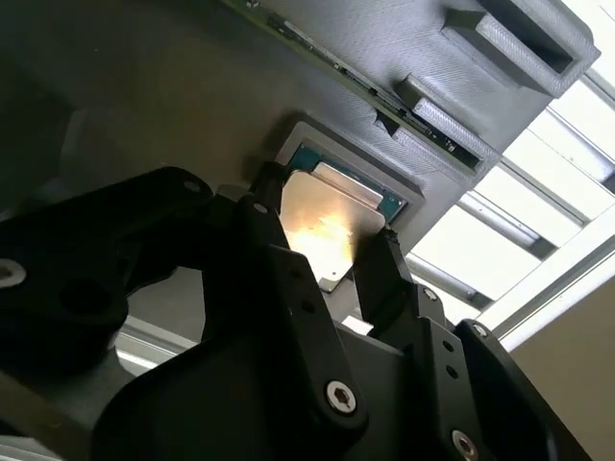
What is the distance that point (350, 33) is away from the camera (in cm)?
12.3

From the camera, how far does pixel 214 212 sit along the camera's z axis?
107 millimetres

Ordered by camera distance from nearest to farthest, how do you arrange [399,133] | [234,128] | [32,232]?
[32,232] < [399,133] < [234,128]

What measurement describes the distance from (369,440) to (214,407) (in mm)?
28

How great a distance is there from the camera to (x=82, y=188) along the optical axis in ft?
0.499

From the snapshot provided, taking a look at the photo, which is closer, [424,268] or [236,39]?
[236,39]

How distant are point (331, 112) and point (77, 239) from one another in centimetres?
9.5

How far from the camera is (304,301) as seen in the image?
0.264 ft

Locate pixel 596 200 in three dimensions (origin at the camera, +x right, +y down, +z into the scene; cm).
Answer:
(12.8, -1.3, 16.6)

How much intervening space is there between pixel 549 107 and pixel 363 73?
74mm

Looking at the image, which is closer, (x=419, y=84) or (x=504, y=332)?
(x=419, y=84)

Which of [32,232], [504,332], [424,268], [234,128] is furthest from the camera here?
[504,332]

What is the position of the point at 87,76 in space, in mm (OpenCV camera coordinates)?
(-76, -53, 130)

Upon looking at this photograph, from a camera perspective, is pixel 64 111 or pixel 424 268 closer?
pixel 64 111

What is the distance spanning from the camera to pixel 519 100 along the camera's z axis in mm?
134

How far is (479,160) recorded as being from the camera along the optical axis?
126 mm

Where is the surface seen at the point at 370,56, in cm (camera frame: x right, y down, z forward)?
(2.1, -5.8, 12.7)

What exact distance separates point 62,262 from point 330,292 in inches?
4.61

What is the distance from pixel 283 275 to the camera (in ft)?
0.277

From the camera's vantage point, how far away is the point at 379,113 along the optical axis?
135mm

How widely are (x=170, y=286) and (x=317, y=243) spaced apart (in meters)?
0.079

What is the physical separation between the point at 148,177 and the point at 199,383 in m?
0.060

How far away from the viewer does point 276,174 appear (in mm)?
135
